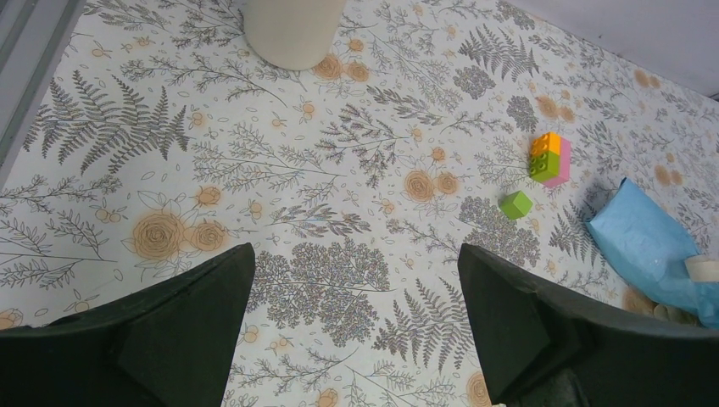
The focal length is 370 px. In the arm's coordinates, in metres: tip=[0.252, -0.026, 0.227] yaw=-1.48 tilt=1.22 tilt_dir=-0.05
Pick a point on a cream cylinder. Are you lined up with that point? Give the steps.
Cream cylinder: at (291, 25)
Where the gripper would land if it went straight down: (275, 294)
Error right in the picture: about -0.016 m, ignoring height (the point only appears right of the landing spot because of the viewpoint)
Error up in the picture: about 0.246 m
Picture right, in the arm's axes = (cos(yaw), sin(yaw)) = (cos(-1.48), sin(-1.48)) = (0.091, -0.996)
Picture up, in the arm's axes = (-sin(yaw), cos(yaw)) = (0.996, 0.091)
Move = error right * picture right + error up * picture up = -0.016 * (0.091, -0.996) + 0.246 * (0.996, 0.091) = (0.244, 0.038) m
Goal = tip + move = (0.252, -0.026) + (0.244, 0.038) = (0.496, 0.012) m
Distance to move = sqrt(0.244^2 + 0.038^2) = 0.247 m
Lined up (within 0.02 m)? 0.247 >= 0.02, so no
